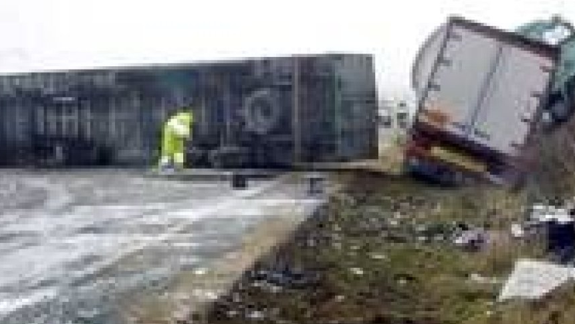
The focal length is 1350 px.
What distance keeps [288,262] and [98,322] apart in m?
3.17

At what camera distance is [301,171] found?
26382 mm

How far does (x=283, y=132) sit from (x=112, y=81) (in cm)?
437

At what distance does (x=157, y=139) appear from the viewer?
2900cm

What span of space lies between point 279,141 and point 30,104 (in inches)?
252

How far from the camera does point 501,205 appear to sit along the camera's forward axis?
1708 centimetres

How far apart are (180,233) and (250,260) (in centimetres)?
297

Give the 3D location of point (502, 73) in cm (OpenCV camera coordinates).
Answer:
(330, -135, 2090)

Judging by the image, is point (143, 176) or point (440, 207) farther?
point (143, 176)

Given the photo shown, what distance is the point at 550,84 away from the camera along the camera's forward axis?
809 inches

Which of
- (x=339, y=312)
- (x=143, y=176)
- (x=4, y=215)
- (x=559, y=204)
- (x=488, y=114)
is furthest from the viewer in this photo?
(x=143, y=176)

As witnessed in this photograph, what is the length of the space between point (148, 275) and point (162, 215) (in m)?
5.70

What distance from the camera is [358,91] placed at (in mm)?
26481

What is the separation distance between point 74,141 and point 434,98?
10999 millimetres

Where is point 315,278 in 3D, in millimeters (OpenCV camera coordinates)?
(223, 939, 10903)

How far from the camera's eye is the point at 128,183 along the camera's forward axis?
23914mm

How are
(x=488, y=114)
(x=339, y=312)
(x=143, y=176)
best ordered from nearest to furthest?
1. (x=339, y=312)
2. (x=488, y=114)
3. (x=143, y=176)

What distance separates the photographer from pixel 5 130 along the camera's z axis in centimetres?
3066

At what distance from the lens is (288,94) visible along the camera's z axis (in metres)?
27.1

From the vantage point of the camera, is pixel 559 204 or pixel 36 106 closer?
pixel 559 204

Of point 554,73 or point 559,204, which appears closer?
point 559,204

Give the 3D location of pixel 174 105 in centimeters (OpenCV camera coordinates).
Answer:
(-238, -120, 2856)

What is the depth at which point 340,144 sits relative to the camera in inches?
1057
